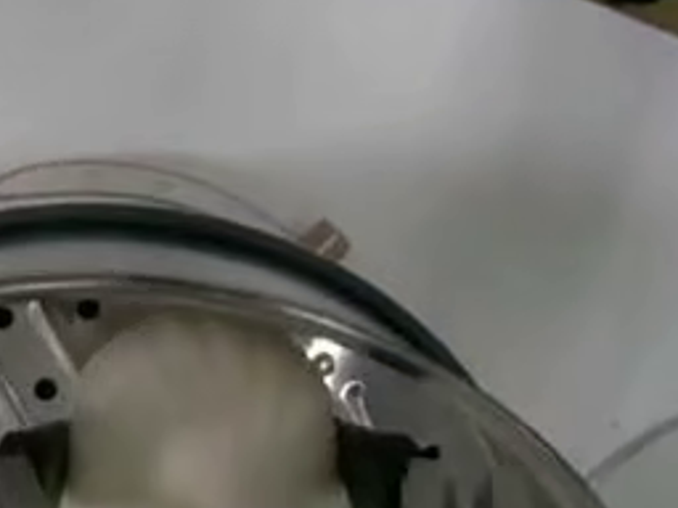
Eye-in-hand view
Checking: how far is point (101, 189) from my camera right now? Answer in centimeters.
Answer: 37.7 cm.
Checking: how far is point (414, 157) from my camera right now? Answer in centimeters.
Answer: 42.2 cm.
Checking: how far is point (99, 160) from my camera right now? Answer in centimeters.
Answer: 37.7 cm.
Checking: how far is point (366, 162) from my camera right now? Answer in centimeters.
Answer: 41.5 cm.
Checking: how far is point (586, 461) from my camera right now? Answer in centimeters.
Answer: 49.6 cm.
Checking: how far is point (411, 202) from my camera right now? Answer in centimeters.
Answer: 42.7 cm.
